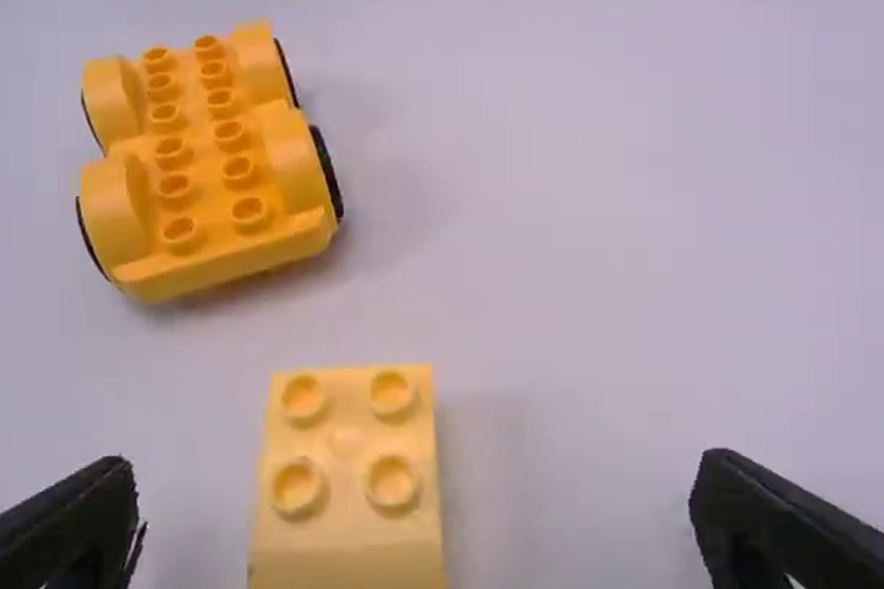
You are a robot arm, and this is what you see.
Input: Estimate how far the studded yellow block at (x=347, y=511) sits to the left or right of the gripper tips. In centimeters, please. No need to be exact.
Output: 1 centimeter to the left
